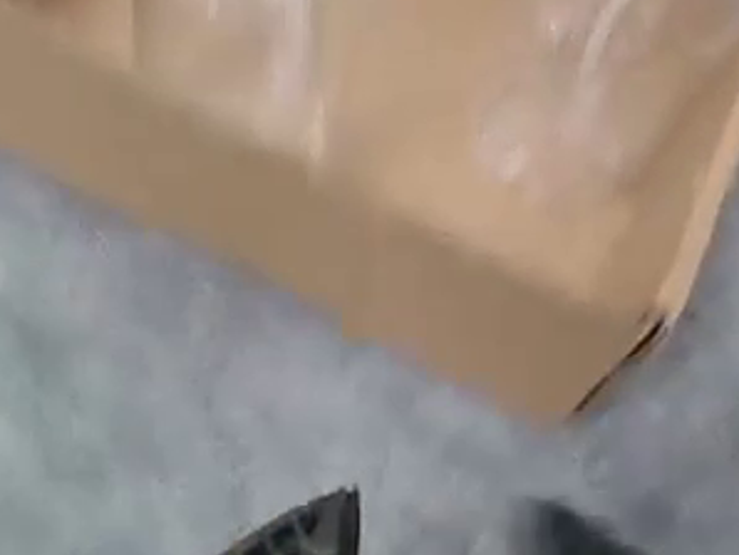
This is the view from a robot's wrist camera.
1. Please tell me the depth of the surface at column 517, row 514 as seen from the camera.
I'd estimate 21.7 centimeters.
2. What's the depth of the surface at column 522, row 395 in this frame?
Looks like 22.2 centimeters.
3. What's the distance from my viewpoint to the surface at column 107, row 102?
Roughly 20.4 centimeters from the viewpoint.
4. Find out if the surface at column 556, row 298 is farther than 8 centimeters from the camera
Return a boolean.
True
